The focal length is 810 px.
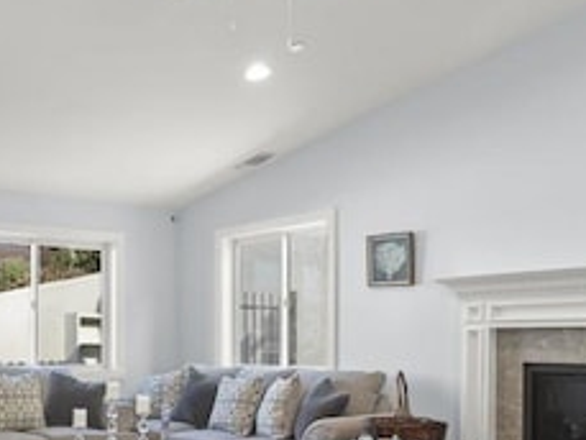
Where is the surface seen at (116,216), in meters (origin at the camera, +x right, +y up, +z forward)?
(-1.53, 0.05, 7.00)

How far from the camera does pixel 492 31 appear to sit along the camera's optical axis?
515cm

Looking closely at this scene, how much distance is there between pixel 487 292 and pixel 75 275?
335 cm

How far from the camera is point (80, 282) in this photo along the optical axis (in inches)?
267

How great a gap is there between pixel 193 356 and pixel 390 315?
2093 mm

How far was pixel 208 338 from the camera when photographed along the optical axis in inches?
274

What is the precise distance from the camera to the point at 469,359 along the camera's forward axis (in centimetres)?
522

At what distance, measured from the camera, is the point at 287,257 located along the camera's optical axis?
659 centimetres

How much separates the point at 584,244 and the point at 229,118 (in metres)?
2.26

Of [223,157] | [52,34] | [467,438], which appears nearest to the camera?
[52,34]

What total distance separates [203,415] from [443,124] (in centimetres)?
258

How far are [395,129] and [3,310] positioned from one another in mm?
3223

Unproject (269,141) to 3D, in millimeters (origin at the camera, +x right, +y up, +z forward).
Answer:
(-205, 552, 6202)

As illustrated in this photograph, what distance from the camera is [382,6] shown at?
15.1 ft

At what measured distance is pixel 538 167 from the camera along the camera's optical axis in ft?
17.0

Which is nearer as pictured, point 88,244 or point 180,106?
point 180,106

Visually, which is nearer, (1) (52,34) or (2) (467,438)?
(1) (52,34)

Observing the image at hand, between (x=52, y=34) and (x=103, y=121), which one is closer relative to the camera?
(x=52, y=34)

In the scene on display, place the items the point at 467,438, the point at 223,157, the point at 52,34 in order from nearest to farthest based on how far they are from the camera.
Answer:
the point at 52,34
the point at 467,438
the point at 223,157

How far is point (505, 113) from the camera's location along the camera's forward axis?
5.35 meters

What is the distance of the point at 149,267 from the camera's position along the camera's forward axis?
7174 mm

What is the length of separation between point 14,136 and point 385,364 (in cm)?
293

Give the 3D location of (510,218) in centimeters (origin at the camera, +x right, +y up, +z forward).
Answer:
(121, -3, 526)
